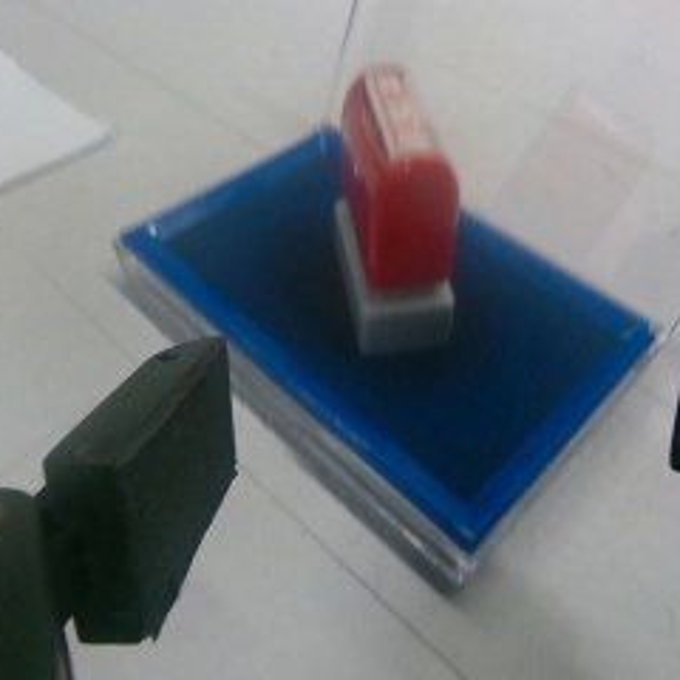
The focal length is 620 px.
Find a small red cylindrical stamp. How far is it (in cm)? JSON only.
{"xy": [398, 174], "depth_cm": 13.1}
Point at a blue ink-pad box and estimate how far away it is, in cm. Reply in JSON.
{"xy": [432, 432], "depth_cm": 14.4}
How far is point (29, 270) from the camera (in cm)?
19.1
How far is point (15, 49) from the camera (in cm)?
27.5
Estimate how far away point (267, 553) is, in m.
0.141
